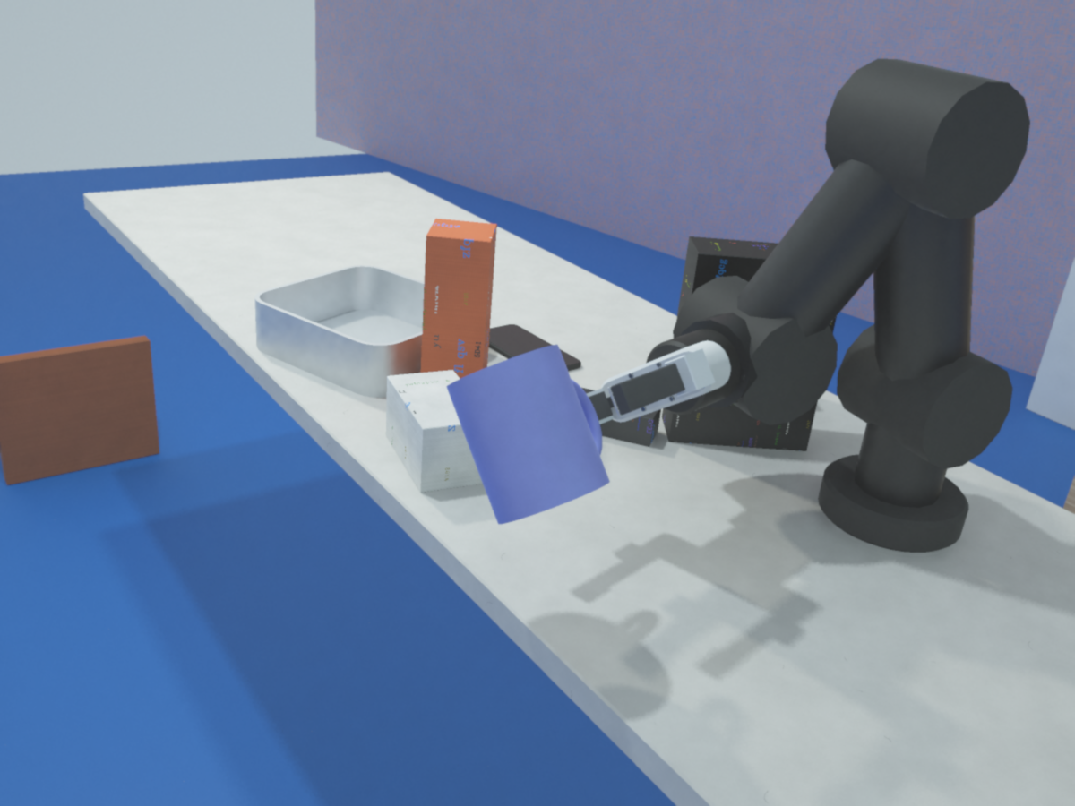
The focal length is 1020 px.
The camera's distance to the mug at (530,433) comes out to 73 cm.
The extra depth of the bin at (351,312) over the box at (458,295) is 31 cm.
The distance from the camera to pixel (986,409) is 95 cm.
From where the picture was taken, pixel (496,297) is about 154 cm away.
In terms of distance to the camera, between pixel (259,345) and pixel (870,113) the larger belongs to pixel (259,345).
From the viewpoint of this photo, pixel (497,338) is 137 cm away.
